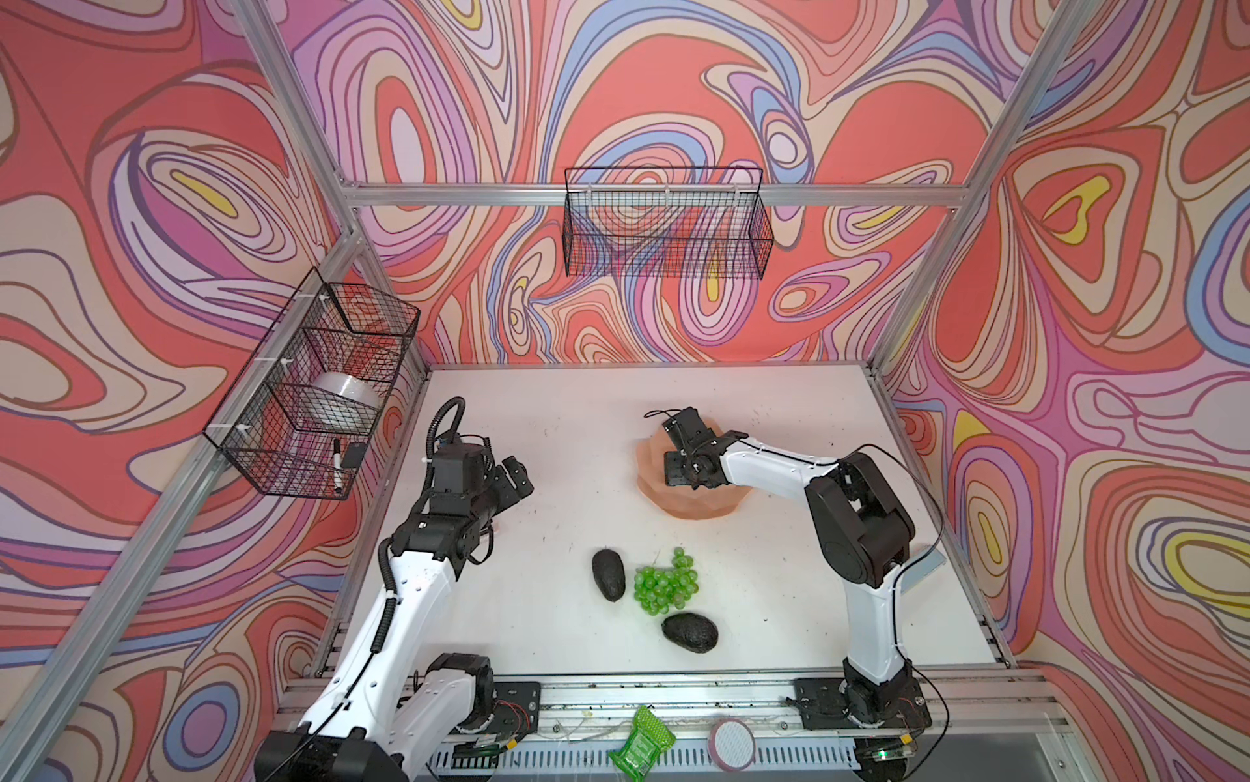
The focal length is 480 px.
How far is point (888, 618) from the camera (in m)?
0.592
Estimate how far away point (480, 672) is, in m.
0.660
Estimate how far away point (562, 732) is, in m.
0.733
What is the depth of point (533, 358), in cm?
125.2
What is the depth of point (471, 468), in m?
0.617
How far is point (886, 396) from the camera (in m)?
1.248
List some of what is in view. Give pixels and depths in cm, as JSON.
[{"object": "dark avocado lying front", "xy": [694, 633], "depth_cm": 77.4}, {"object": "green fake grape bunch", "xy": [658, 591], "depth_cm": 80.5}, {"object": "dark avocado upright", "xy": [609, 571], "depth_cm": 84.0}, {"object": "white tape roll", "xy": [353, 393], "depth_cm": 73.7}, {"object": "round white pink disc", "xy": [733, 744], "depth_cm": 67.3}, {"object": "pink faceted fruit bowl", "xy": [685, 501], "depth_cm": 99.1}]
